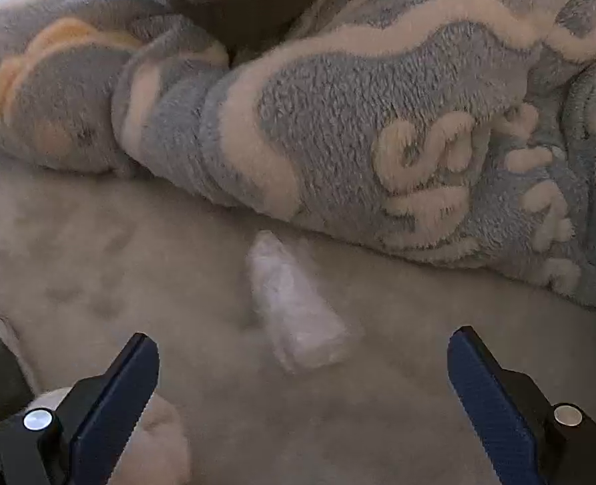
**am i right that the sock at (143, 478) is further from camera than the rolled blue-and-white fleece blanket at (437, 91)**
Nope

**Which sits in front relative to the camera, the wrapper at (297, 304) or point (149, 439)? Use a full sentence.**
Of the wrapper at (297, 304) and point (149, 439), the one in front from the camera's view is point (149, 439).

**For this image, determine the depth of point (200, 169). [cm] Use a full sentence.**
The camera is separated from point (200, 169) by 18.3 cm.

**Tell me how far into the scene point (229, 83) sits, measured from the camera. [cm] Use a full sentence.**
Point (229, 83) has a depth from the camera of 17.6 cm.

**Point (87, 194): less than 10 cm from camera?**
Nope

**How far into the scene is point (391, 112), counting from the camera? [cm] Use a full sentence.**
The distance between the lens and point (391, 112) is 15.8 cm.

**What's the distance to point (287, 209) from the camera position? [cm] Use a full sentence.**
Point (287, 209) has a depth from the camera of 18.6 cm.

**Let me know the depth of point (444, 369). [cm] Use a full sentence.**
Point (444, 369) is at a depth of 17.5 cm.

